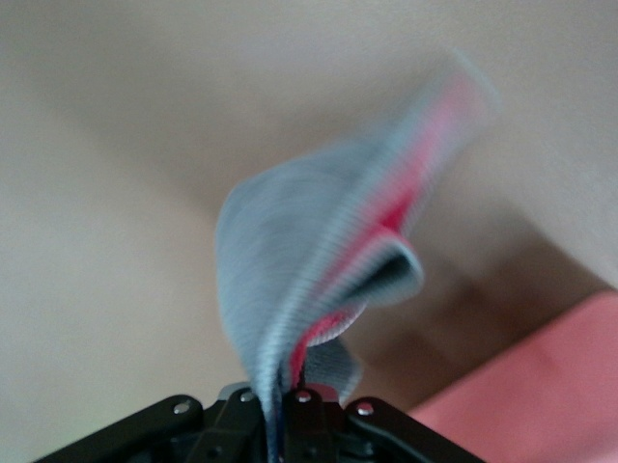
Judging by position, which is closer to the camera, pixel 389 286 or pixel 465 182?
pixel 465 182

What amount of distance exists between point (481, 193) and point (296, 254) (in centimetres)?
12.0

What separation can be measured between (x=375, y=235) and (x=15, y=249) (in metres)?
0.320

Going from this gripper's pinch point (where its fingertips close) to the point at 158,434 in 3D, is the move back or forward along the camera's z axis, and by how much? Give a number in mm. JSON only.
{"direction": "back", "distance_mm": 65}

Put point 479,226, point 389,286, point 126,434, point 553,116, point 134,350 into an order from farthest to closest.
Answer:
1. point 134,350
2. point 389,286
3. point 479,226
4. point 553,116
5. point 126,434

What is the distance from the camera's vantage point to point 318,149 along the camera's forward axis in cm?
23.1

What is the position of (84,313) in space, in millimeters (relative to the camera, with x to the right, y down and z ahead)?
(-205, 72, 335)

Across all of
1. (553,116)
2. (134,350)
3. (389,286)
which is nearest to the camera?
(553,116)

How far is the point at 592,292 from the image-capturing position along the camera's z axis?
223 mm

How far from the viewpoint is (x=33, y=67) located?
0.255 m

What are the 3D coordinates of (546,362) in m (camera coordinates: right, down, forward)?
(0.155, 0.085, 0.244)

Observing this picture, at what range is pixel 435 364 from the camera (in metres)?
0.269

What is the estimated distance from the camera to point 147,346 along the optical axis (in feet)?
1.089

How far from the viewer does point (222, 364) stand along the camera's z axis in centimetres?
31.8

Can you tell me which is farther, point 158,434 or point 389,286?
point 389,286

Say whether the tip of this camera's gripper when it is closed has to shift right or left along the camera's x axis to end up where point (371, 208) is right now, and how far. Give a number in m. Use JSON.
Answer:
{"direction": "right", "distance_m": 0.043}

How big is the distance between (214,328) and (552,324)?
0.243 metres

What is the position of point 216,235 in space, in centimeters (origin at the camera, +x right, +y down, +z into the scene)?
(-6.8, 0.2, 26.7)

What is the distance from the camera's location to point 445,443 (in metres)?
0.096

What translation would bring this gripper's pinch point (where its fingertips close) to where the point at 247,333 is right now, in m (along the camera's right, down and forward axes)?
(-0.014, -0.021, -0.019)

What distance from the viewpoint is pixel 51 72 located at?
25.3 cm

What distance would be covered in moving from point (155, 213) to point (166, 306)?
8.2cm

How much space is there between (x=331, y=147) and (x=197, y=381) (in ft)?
0.795

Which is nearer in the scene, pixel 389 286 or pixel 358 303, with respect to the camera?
pixel 358 303

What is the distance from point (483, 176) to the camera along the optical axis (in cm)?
21.5

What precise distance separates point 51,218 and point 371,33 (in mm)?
281

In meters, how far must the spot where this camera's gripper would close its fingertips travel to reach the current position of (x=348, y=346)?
0.125
